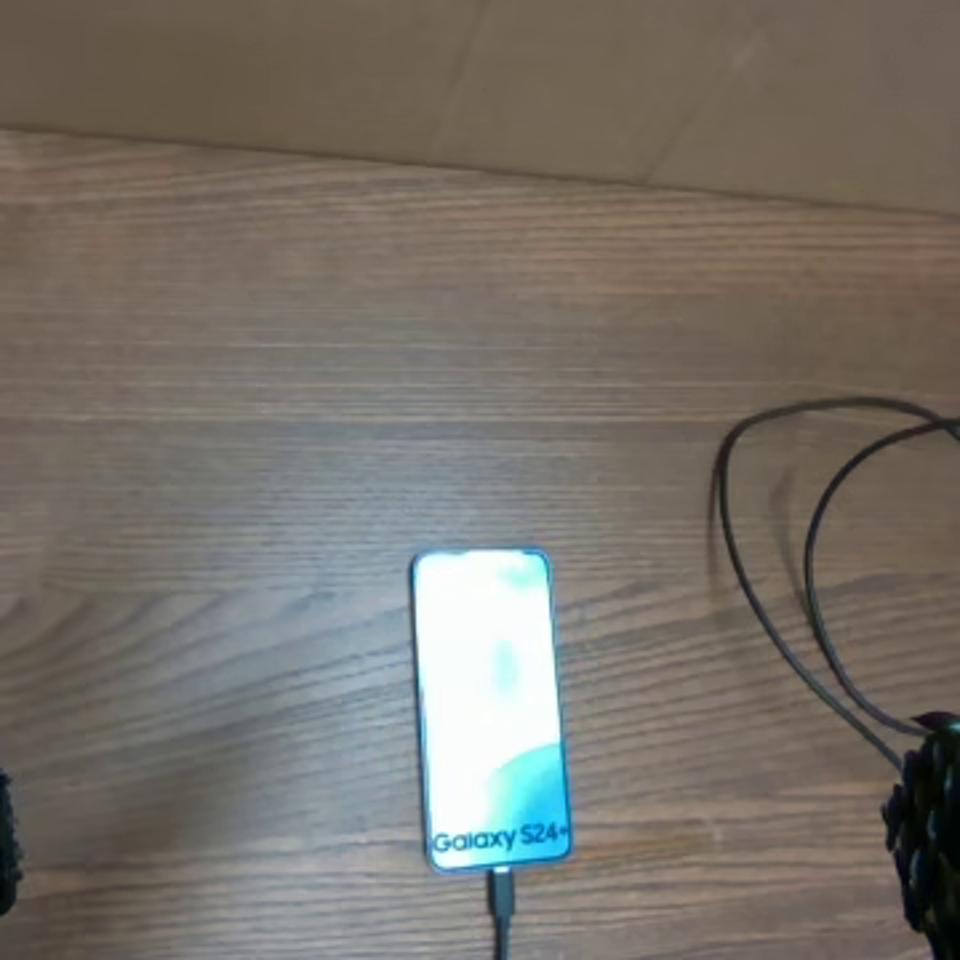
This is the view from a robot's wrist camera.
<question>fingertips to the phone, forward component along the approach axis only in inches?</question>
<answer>10.4 inches</answer>
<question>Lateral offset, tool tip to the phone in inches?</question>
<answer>right: 1.3 inches</answer>
